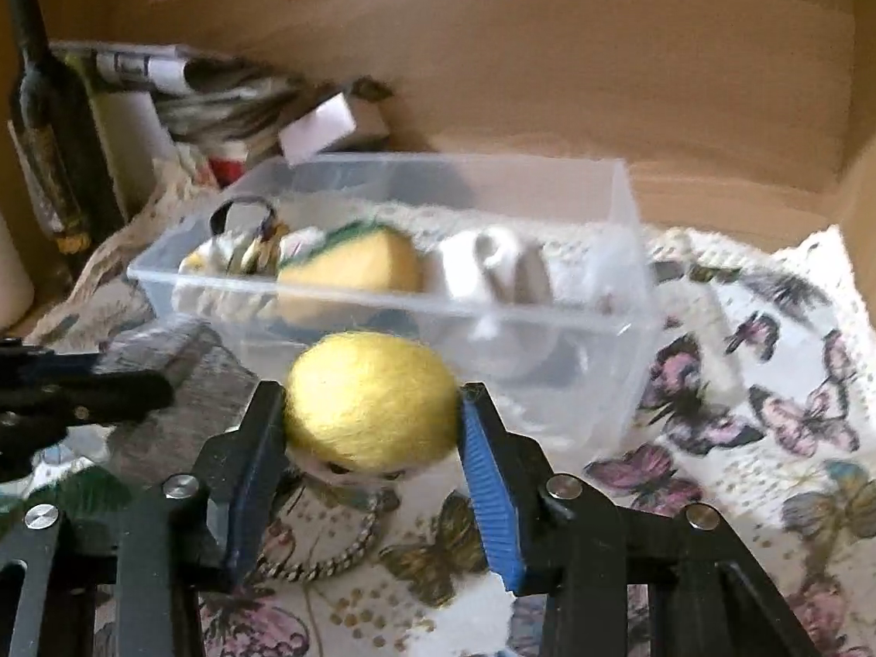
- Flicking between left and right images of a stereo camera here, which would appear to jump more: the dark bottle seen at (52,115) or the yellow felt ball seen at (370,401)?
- the yellow felt ball
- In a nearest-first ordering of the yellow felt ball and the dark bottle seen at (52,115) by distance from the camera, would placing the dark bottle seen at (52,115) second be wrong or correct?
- correct
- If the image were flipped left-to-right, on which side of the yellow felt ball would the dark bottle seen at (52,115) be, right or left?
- right
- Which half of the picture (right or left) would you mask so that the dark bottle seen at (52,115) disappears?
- left
